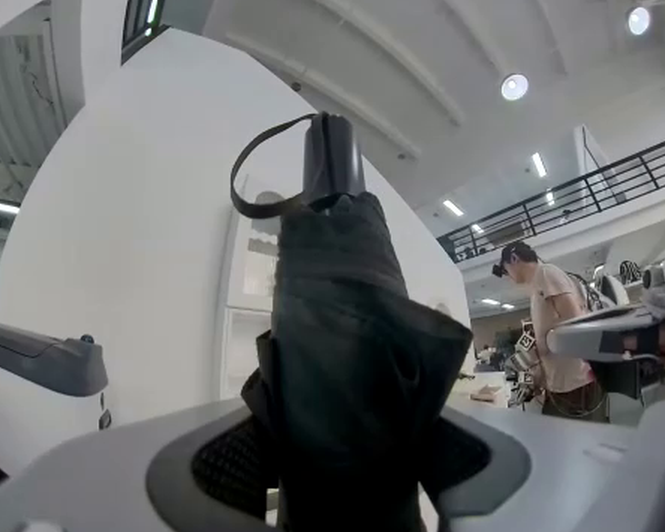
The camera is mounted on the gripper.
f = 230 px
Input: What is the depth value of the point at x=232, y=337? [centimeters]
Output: 98.6 centimeters.
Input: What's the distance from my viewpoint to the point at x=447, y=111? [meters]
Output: 4.368 meters.
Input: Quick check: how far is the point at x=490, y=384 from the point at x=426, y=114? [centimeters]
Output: 551.2 centimeters.
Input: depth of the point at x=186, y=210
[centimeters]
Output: 100.7 centimeters.
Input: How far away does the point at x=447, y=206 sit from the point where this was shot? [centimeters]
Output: 579.1 centimeters.
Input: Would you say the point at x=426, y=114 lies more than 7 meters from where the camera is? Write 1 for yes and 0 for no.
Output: 0
